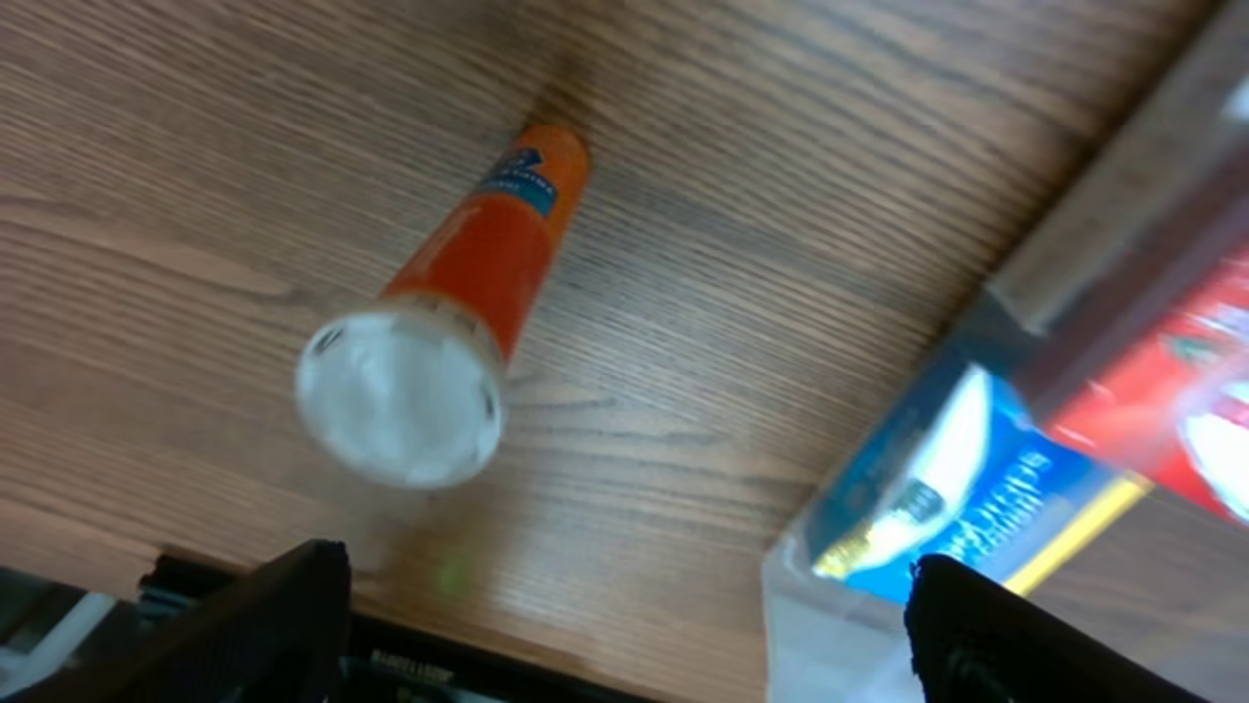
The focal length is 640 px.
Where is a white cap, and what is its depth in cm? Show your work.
Location: (397, 377)
Opposite edges: (297, 397), (500, 397)
Size in pixels = 500 - 297 = 203 px
True size: about 3.4 cm
Distance = focal length * true size / size in pixels = 640 * 3.4 / 203 = 10.7 cm
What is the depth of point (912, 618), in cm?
9.5
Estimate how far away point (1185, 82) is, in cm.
17.2
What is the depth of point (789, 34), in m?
0.188
